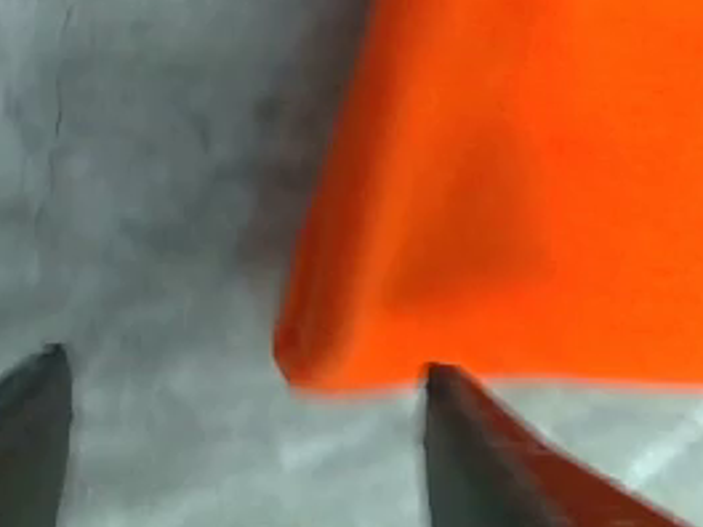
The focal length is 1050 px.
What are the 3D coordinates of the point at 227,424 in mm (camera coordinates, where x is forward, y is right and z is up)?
(190, -23, -30)

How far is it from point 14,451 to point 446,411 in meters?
0.052

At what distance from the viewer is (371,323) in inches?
6.53

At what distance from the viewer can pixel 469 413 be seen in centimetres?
12.1

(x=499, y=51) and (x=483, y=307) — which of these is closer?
(x=499, y=51)

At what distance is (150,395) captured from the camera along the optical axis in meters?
0.179

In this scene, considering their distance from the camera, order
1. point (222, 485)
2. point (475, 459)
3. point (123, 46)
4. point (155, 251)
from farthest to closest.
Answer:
point (222, 485), point (155, 251), point (123, 46), point (475, 459)

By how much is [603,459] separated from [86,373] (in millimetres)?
122

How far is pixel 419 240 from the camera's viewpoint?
15.9cm

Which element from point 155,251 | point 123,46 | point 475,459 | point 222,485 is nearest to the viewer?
point 475,459

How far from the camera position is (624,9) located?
146 mm

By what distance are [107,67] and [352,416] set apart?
89 mm

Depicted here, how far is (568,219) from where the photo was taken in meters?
0.167

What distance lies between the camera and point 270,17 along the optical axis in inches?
5.62

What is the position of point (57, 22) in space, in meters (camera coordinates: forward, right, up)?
(0.133, -0.038, 0.031)

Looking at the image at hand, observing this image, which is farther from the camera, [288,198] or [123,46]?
[288,198]

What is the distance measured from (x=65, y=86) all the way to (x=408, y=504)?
125 mm

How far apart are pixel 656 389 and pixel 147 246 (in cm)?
12.2

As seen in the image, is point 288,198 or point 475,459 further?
point 288,198

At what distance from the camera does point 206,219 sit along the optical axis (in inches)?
6.30

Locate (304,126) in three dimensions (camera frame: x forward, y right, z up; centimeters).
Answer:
(15.6, -0.7, 2.0)

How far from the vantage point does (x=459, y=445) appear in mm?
120

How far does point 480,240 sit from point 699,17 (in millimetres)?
45
